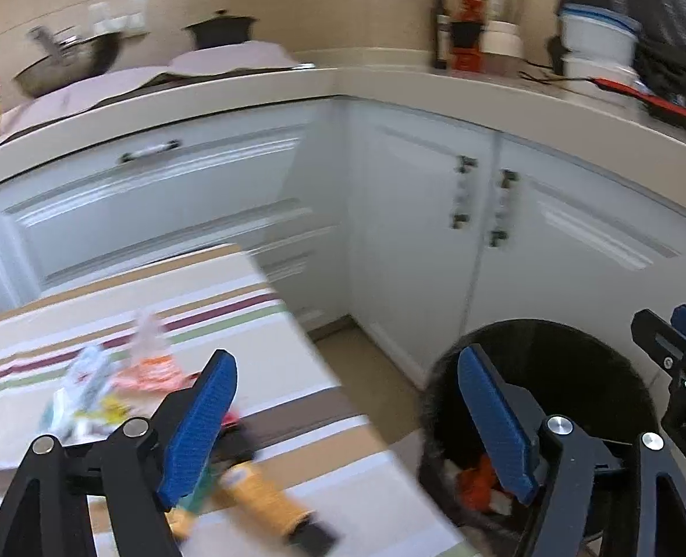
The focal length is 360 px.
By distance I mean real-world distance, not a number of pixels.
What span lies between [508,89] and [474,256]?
27.5cm

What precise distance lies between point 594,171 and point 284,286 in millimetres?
733

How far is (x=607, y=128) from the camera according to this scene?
0.27m

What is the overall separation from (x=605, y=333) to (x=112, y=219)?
834mm

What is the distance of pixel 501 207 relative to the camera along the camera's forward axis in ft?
1.47

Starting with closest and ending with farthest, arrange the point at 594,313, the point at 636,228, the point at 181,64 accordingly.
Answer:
the point at 636,228 < the point at 594,313 < the point at 181,64

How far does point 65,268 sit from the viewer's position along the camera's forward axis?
0.56 meters

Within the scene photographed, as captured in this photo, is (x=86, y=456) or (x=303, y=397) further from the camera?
(x=303, y=397)

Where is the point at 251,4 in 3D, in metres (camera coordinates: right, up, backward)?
(-0.313, 0.912, -0.904)

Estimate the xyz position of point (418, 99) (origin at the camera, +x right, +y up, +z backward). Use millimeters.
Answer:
(120, 281, -504)

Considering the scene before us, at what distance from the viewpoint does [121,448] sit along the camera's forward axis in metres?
0.06

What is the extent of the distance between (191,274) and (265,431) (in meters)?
0.22

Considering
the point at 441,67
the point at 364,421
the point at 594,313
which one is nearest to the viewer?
the point at 364,421

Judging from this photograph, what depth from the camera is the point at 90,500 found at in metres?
0.15

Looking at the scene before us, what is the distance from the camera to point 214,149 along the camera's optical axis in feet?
2.04

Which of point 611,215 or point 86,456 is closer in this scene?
point 86,456

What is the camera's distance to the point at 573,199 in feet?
1.20

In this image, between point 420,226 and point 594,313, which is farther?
point 420,226

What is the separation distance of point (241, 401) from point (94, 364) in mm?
121

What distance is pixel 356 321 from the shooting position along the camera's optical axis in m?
1.04

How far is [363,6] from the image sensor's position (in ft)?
2.23

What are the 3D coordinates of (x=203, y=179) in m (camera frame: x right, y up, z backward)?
(-0.275, 0.193, -0.645)

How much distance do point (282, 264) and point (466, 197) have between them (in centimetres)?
48.6
